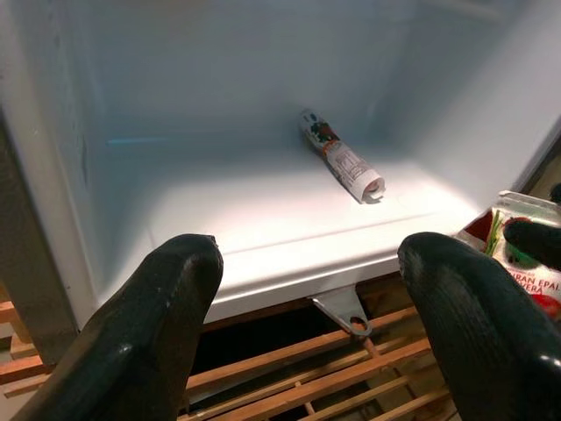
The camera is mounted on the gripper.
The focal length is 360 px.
Point to a tube.
Answer: x=343, y=158
